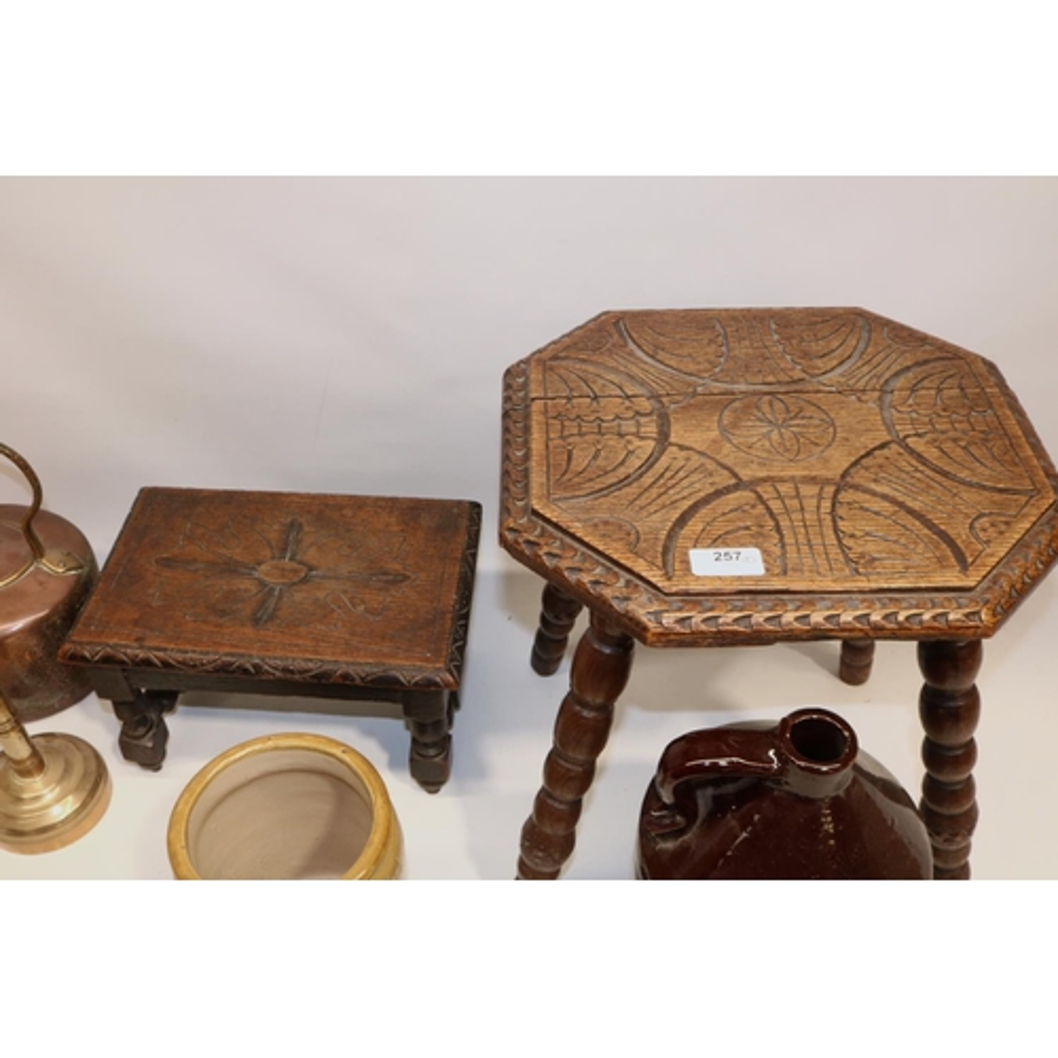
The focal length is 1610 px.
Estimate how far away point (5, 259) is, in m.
1.294
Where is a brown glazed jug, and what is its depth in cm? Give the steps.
Pixel: (779, 807)
Endpoints: (644, 800), (917, 813)
Span in pixels = √((917 - 644)² + (813 - 800)²) = 273 px
Real span ≈ 16.7 cm
Depth = focal length · real span / span in pixels = 1610 · 16.7 / 273 = 98.5 cm
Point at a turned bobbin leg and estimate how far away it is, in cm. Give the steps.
Pixel: (576, 748)
Endpoints: (536, 879), (612, 625)
Span in pixels = √((612 - 536)² + (879 - 625)²) = 265 px
Real span ≈ 17.7 cm
Depth = focal length · real span / span in pixels = 1610 · 17.7 / 265 = 107.5 cm
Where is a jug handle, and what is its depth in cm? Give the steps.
Pixel: (705, 769)
Endpoints: (644, 819), (775, 733)
Span in pixels = √((775 - 644)² + (819 - 733)²) = 157 px
Real span ≈ 9.6 cm
Depth = focal length · real span / span in pixels = 1610 · 9.6 / 157 = 98.4 cm
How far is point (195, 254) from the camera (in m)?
1.288
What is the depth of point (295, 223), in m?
1.269
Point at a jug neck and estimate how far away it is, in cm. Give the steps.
Pixel: (815, 754)
Endpoints: (811, 709), (819, 796)
Span in pixels = √((819 - 811)² + (796 - 709)²) = 87 px
Real span ≈ 5.2 cm
Depth = focal length · real span / span in pixels = 1610 · 5.2 / 87 = 96.2 cm
